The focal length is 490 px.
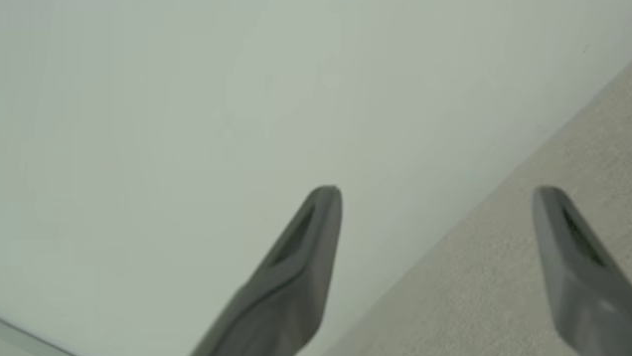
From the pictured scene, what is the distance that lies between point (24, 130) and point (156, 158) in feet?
0.689

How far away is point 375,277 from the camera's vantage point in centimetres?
79.7

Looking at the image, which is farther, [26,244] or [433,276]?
[26,244]

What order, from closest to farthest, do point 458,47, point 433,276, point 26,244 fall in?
point 433,276 < point 458,47 < point 26,244

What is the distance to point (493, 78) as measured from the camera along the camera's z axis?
22.25 inches

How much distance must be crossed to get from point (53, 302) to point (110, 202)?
0.326m

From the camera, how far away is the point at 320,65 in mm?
629

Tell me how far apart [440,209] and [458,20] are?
0.273 metres

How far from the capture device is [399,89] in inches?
24.06

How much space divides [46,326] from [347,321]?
63.8cm

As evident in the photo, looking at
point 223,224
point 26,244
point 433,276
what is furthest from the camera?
point 26,244

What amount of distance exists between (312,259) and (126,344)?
1.095 meters

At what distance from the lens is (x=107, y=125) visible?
0.785 meters

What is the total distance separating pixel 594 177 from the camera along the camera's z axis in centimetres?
30.4

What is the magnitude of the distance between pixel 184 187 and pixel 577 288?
0.773m

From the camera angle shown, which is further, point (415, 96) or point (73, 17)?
point (73, 17)

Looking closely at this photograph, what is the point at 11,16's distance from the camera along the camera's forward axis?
73.3cm

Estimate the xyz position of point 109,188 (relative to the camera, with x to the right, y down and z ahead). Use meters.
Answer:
(-0.316, 0.016, 0.853)

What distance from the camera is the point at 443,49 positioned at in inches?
22.32

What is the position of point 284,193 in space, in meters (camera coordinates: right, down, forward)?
(-0.044, 0.022, 0.756)

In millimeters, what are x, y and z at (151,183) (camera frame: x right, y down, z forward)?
(-246, 8, 823)

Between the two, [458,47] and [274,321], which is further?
[458,47]

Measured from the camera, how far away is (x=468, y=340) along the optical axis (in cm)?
33.8
